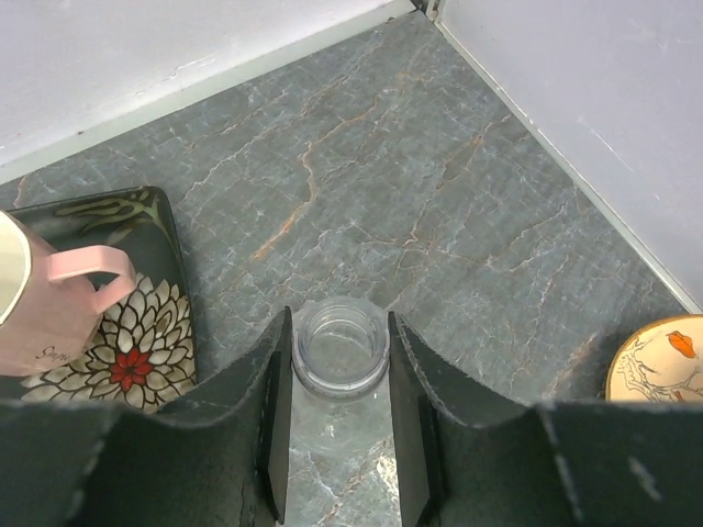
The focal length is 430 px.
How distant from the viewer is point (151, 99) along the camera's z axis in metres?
0.405

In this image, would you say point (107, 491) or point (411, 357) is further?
point (411, 357)

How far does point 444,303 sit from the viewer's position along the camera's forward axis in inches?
13.76

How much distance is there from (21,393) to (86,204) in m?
0.141

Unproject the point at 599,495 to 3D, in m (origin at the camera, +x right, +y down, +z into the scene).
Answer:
(0.018, 0.017, 0.031)

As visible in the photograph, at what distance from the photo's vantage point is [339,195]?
37.7 cm

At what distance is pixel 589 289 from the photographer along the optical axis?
1.195 ft

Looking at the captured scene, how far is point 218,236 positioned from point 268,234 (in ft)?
0.136

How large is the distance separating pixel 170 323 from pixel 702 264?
18.04 inches

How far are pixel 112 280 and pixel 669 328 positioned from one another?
41.0 cm

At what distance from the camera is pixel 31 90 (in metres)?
0.340

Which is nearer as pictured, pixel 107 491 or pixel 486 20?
pixel 107 491

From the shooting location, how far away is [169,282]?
32.1cm

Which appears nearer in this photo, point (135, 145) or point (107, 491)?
point (107, 491)

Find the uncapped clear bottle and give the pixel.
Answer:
(341,349)

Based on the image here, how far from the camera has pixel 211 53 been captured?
16.01 inches

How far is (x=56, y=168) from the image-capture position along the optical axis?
1.199ft

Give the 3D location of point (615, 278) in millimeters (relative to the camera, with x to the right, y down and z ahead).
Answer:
(231, 12, 370)
